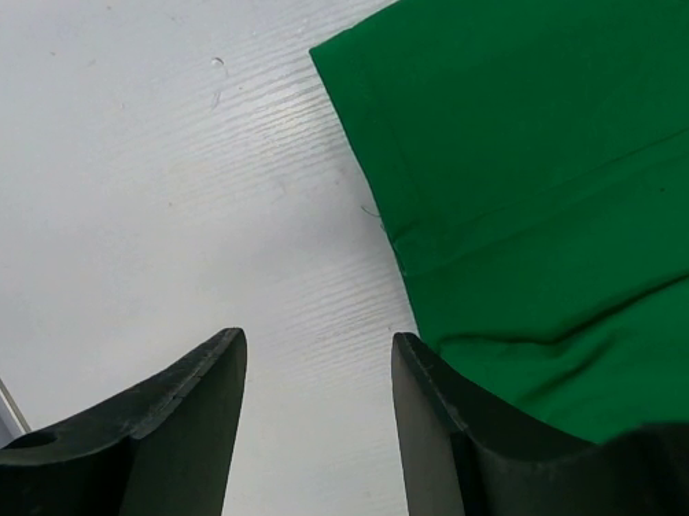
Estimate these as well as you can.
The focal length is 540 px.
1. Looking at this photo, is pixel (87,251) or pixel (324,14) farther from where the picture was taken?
pixel (87,251)
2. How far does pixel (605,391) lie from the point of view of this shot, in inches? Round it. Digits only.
11
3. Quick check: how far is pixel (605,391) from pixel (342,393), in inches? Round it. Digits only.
5
